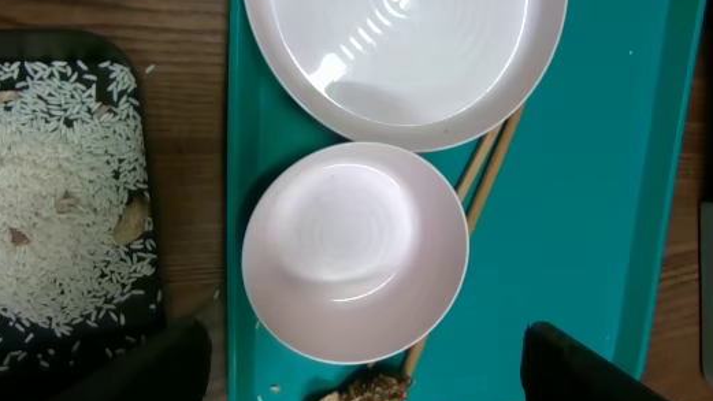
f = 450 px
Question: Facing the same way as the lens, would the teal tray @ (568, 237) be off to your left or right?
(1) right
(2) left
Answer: (1) right

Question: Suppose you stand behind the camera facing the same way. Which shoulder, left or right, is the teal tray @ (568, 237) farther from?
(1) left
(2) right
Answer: (1) left

